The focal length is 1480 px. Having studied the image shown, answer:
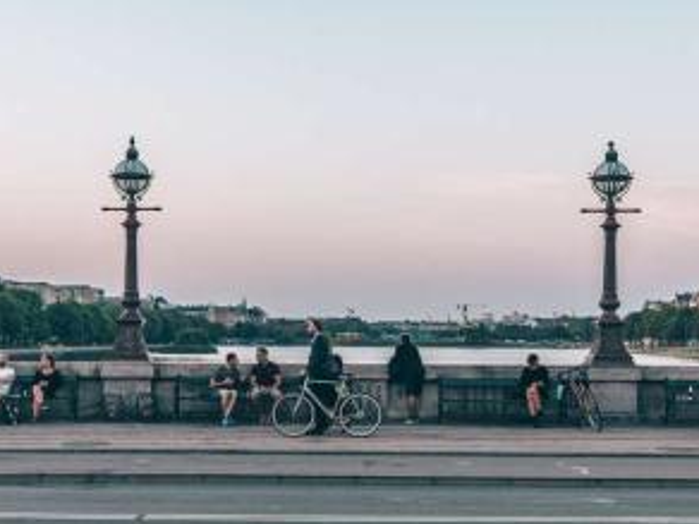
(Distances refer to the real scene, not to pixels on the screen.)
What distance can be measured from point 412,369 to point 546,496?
28.9ft

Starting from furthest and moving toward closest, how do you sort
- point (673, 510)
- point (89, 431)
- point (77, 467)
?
1. point (89, 431)
2. point (77, 467)
3. point (673, 510)

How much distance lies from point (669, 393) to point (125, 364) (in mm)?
9048

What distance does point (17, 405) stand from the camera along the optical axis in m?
24.6

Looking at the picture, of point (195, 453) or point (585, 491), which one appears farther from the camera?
point (195, 453)

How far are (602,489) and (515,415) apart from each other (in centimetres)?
845

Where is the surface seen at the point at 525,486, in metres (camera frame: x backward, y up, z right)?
(-16.61, -2.48, 1.94)

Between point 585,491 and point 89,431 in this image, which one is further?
point 89,431

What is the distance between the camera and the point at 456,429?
78.3 feet

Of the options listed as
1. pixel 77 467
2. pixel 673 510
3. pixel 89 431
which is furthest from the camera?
pixel 89 431

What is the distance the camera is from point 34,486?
632 inches

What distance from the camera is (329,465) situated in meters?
18.3

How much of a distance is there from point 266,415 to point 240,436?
2183 millimetres

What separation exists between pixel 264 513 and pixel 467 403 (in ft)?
37.8

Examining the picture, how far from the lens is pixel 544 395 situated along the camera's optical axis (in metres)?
24.7

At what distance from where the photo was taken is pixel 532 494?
15.9m

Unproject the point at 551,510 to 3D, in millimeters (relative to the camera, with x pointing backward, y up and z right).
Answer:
(-14326, -2360, 1918)

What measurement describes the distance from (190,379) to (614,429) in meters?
6.97

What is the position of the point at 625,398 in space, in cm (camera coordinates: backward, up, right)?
(-2493, -225, 458)

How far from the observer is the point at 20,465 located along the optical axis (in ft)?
58.1

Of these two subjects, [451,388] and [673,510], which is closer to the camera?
[673,510]

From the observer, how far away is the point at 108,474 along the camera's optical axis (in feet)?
53.8

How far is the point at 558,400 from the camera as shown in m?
24.7
